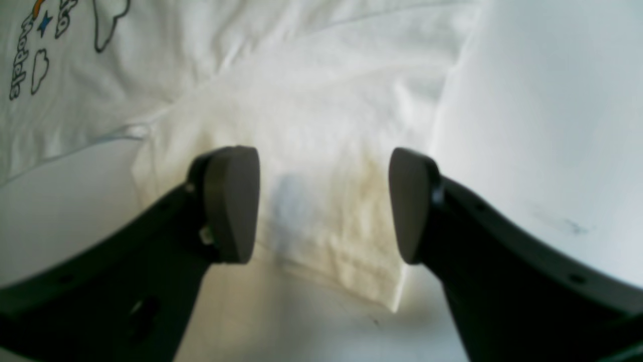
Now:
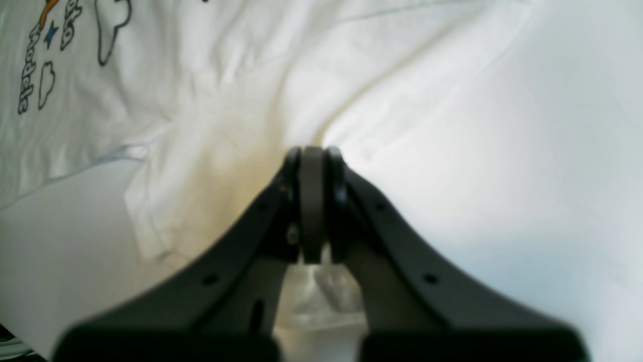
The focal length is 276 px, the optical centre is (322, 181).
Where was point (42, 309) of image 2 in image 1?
hidden
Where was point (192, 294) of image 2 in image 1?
on the gripper
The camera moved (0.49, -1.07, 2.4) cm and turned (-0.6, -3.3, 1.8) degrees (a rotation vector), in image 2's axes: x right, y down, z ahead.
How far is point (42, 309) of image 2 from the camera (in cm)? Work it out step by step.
Match in image 1: hidden, so can't triangulate
Depth ≈ 23.0 cm
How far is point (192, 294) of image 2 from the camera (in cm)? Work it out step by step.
Match in image 1: it moves with the camera, so can't triangulate
Depth ≈ 5.5 cm
